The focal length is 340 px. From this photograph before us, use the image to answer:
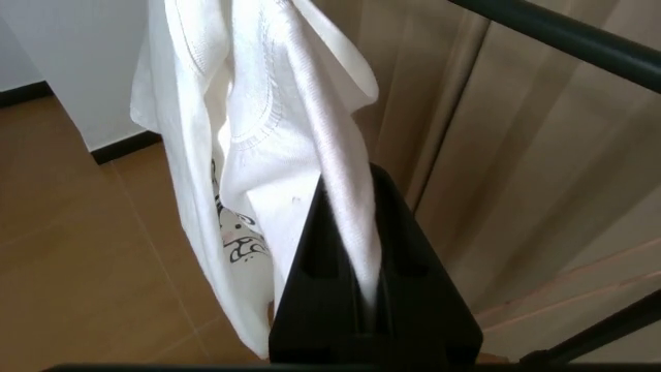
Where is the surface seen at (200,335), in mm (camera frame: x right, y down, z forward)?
(-438, 519, 1140)

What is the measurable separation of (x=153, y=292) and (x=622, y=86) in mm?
1425

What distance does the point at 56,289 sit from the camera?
1.192 metres

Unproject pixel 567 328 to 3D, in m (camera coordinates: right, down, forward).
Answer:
(0.665, 0.399, 0.914)

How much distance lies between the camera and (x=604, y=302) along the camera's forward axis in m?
0.776

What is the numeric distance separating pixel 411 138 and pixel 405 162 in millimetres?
104

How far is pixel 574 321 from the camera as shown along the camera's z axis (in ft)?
2.890

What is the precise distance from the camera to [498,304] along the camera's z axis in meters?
1.114

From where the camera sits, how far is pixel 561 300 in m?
0.871

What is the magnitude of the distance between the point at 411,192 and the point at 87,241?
127.9 cm

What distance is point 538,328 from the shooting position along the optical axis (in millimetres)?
1010

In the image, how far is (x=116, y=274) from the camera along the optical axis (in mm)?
1245

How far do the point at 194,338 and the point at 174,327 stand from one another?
8.5 cm

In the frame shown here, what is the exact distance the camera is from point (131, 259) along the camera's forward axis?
4.227ft

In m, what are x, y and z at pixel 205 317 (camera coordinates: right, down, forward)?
(-0.436, 0.472, 1.176)

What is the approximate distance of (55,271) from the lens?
48.56 inches

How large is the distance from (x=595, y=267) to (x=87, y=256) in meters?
1.638

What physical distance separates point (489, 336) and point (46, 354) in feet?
4.949
